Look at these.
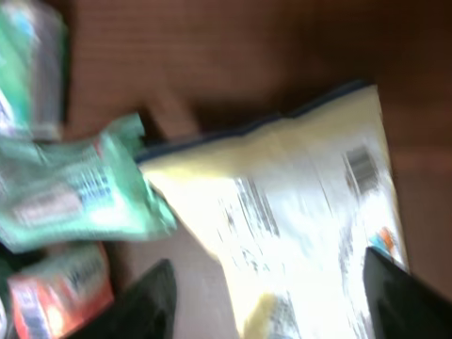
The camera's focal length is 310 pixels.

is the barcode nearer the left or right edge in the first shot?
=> right
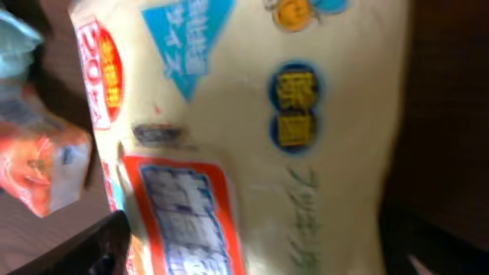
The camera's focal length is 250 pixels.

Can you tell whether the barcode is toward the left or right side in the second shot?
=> left
